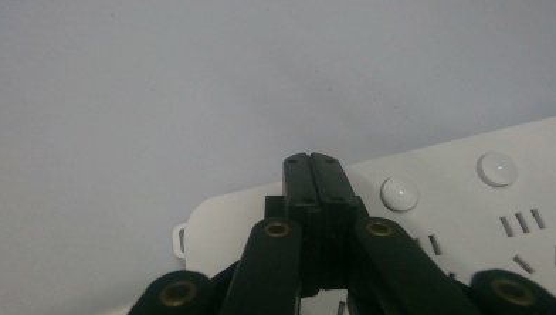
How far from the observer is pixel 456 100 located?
6.82 inches

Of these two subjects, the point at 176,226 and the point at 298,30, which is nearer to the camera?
the point at 176,226

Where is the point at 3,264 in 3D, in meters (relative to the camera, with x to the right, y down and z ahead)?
(-0.136, 0.053, 0.150)

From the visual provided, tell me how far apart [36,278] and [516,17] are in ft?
1.00

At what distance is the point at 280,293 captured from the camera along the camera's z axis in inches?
2.02

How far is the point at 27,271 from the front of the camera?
14.8cm

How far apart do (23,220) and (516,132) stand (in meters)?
0.24

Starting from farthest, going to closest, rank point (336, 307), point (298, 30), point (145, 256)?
point (298, 30), point (145, 256), point (336, 307)

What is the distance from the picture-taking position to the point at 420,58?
0.18m

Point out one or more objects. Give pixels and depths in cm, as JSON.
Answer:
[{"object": "strip", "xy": [458, 217], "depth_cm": 12.0}, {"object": "round white button", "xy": [402, 195], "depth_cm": 12.3}]

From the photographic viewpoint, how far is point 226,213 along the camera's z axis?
0.12m

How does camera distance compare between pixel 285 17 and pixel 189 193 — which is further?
pixel 285 17

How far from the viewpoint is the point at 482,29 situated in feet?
0.62

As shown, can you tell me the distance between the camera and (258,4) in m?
0.20

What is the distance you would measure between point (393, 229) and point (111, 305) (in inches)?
5.42

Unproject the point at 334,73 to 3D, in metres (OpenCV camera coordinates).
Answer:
(0.033, -0.050, 0.182)

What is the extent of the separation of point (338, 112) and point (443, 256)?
8.9cm

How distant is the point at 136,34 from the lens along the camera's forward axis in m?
0.20
